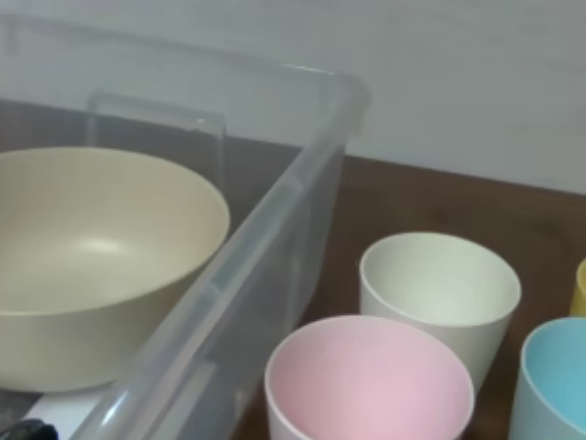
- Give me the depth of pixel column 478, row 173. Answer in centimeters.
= 61
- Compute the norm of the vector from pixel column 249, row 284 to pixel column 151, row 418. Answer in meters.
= 0.06
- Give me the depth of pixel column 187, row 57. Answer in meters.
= 0.41
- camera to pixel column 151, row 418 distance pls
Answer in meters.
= 0.18
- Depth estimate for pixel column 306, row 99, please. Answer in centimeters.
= 39
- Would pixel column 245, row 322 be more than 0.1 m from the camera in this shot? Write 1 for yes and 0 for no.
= 1
